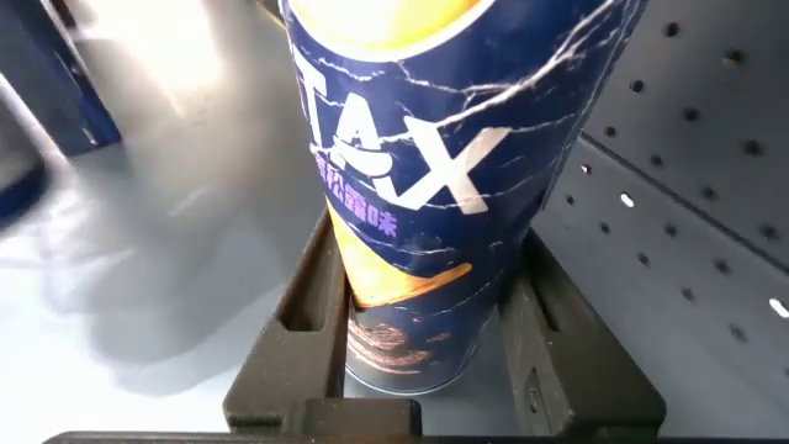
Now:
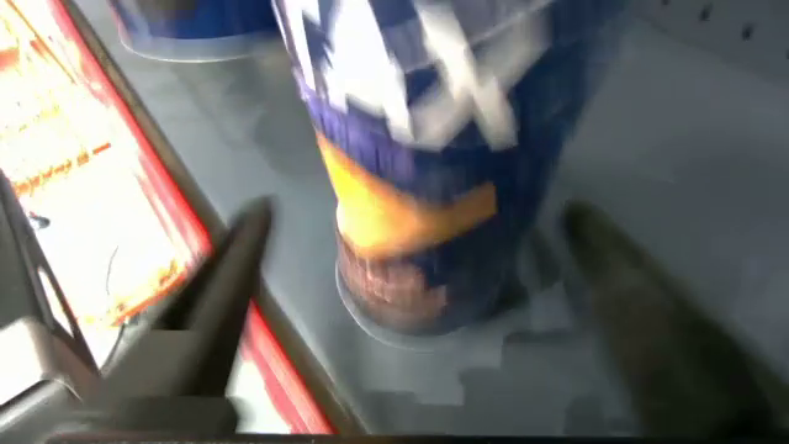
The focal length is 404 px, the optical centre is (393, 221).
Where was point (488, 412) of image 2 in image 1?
out of view
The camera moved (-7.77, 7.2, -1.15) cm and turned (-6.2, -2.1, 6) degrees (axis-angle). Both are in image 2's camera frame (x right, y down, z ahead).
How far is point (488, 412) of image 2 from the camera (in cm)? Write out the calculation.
Same point in image 1: out of view, so can't triangulate
Estimated depth ≈ 14.5 cm
